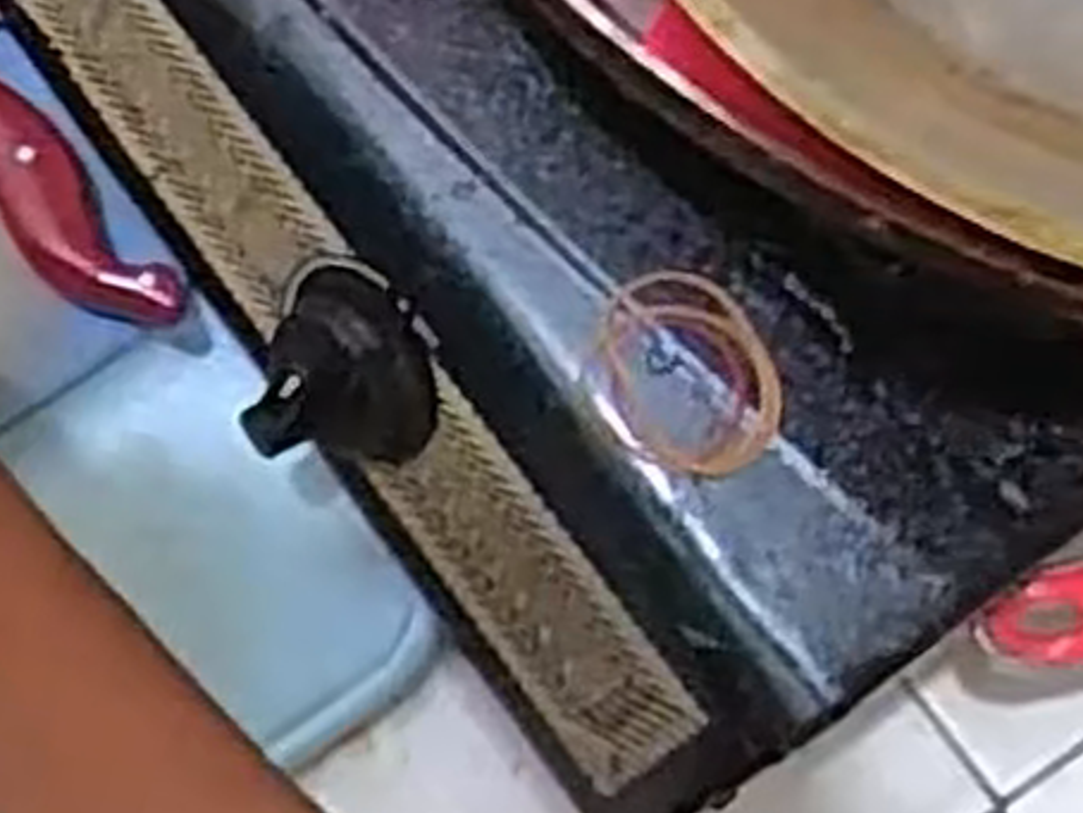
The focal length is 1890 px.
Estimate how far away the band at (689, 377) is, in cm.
45.3
